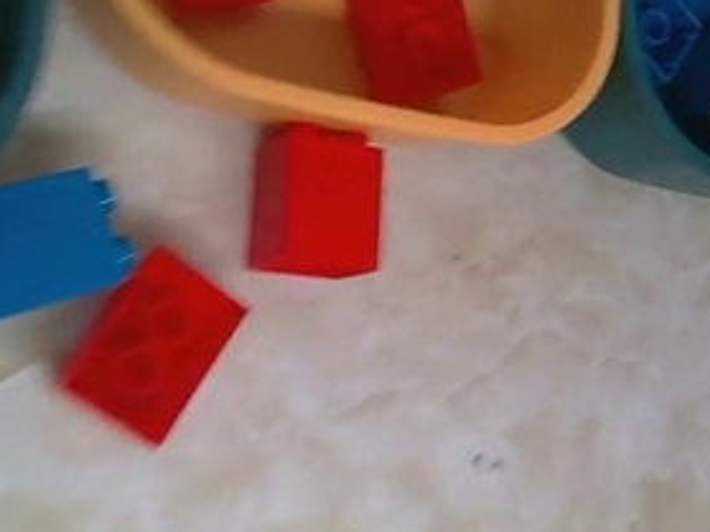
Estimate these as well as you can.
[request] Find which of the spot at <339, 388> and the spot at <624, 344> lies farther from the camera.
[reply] That's the spot at <624, 344>.
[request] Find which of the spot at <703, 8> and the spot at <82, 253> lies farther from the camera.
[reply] That's the spot at <703, 8>.
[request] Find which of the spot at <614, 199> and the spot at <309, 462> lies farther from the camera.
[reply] That's the spot at <614, 199>.
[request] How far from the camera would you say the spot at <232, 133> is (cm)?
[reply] Somewhere near 32 cm.
